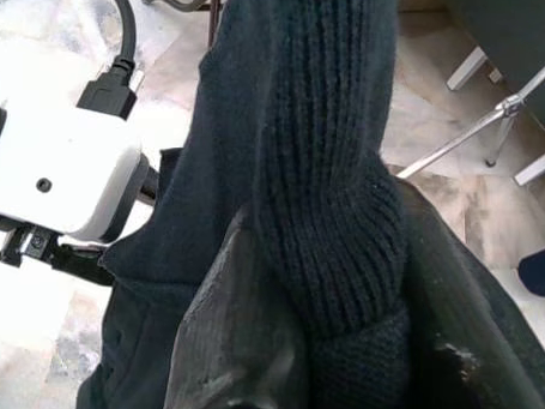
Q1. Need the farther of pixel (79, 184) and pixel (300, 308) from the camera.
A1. pixel (79, 184)

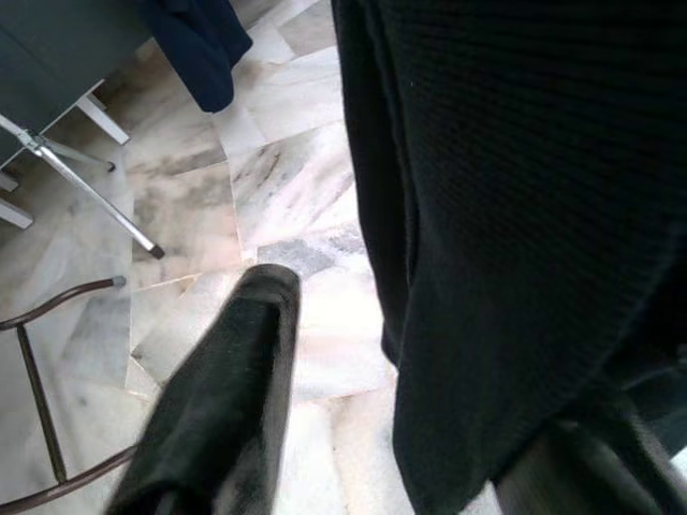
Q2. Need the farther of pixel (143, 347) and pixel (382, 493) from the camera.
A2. pixel (143, 347)

